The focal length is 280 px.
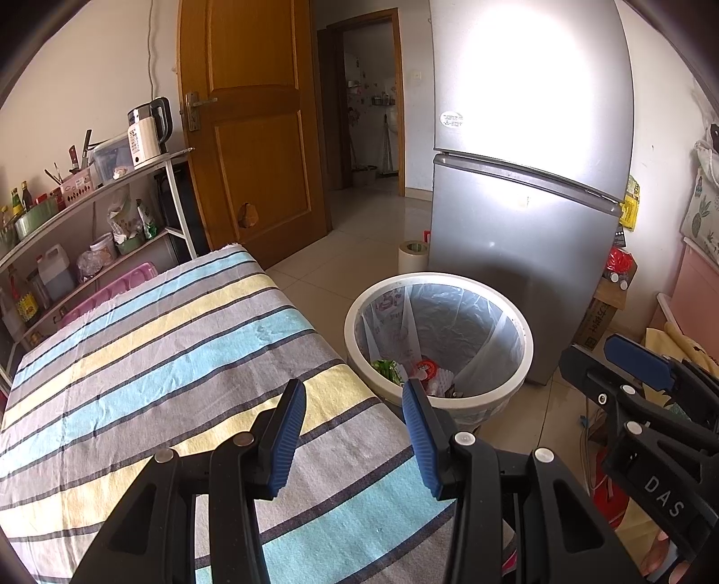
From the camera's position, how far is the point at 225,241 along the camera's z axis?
1164 millimetres

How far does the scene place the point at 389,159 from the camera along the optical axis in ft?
10.746

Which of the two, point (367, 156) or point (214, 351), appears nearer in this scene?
point (214, 351)

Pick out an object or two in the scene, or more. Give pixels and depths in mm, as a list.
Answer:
- silver refrigerator (521, 216): 523 mm
- trash bin (524, 335): 305 mm

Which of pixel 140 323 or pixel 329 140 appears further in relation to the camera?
pixel 329 140

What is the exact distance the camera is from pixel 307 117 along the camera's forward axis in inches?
47.81

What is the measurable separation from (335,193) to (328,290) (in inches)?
70.91

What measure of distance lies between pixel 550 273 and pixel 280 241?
1.289 metres

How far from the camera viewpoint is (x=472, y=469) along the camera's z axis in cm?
6.2

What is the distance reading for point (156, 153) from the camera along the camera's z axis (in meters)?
0.637

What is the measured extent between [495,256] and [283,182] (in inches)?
45.11

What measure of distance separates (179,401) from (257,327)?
114 millimetres

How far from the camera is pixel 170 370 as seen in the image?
235 millimetres

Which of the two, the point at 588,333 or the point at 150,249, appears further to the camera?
the point at 150,249

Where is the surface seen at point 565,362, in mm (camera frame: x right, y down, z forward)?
(111, 26, 113)

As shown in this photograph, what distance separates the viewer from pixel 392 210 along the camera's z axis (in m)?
2.142

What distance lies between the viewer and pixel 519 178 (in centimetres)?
48.0

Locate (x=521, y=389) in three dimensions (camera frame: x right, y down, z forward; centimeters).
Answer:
(53.5, 24.3, 75.7)
